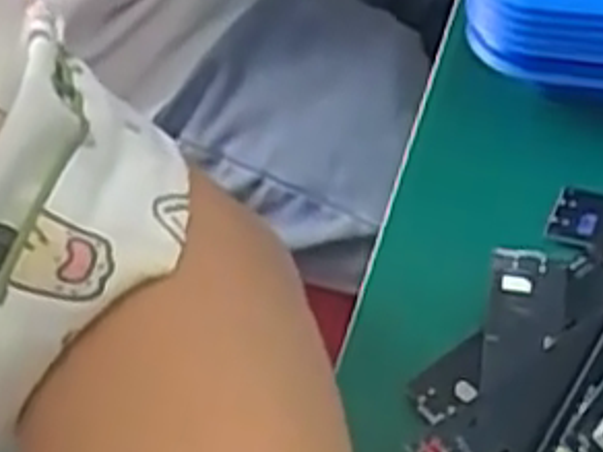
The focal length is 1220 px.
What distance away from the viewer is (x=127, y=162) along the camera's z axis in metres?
0.31

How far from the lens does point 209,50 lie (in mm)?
728

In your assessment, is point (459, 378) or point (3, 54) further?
point (459, 378)

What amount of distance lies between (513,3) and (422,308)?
0.10 m

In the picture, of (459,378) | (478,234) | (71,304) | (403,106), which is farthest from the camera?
(403,106)

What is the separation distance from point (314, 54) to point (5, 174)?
1.442 ft

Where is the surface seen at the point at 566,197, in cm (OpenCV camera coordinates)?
(8.6, -1.0, 38.9)

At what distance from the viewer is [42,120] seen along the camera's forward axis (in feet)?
0.94

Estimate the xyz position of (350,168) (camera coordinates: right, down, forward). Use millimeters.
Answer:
(27, -31, 659)

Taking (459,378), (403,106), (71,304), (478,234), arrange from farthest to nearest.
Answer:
1. (403,106)
2. (478,234)
3. (459,378)
4. (71,304)

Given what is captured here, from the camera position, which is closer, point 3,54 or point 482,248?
point 3,54

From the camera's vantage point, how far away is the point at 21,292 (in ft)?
0.92

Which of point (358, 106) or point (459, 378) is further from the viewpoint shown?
point (358, 106)

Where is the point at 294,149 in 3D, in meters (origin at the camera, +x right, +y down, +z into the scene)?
(-0.003, -0.042, 0.691)

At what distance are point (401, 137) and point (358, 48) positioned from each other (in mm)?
70

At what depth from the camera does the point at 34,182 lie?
281 mm

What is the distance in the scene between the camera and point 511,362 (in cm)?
34.2

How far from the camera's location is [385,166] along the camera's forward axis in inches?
25.57

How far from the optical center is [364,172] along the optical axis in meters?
0.65

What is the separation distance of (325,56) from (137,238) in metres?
0.43

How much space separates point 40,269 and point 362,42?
437 mm

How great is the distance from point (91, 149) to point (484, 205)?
0.14 metres

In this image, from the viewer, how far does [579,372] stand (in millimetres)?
333
